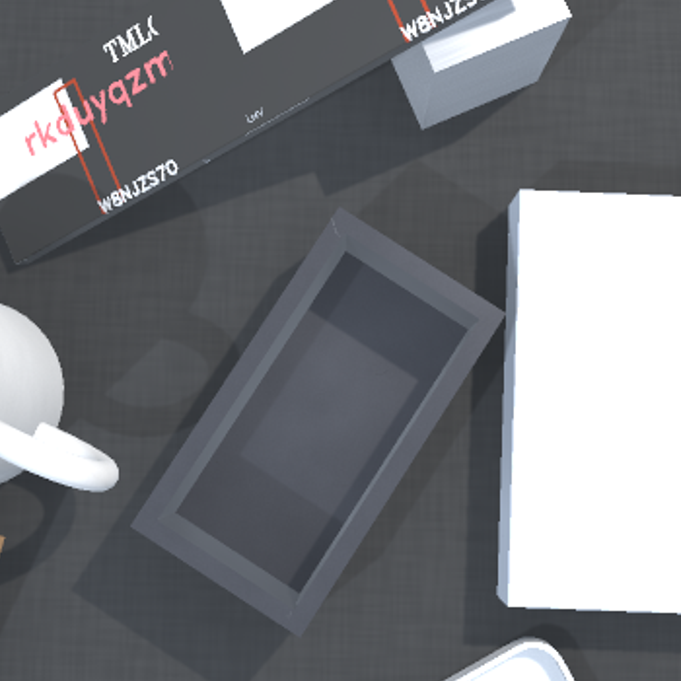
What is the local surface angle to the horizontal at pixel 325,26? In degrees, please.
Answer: ~27°.
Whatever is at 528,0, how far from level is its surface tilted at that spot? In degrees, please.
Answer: ~0°.
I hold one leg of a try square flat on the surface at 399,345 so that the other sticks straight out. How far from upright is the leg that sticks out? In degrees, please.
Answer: ~0°.
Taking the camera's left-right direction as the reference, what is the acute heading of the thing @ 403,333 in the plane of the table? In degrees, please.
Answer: ~57°.
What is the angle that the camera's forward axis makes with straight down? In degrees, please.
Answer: ~4°.
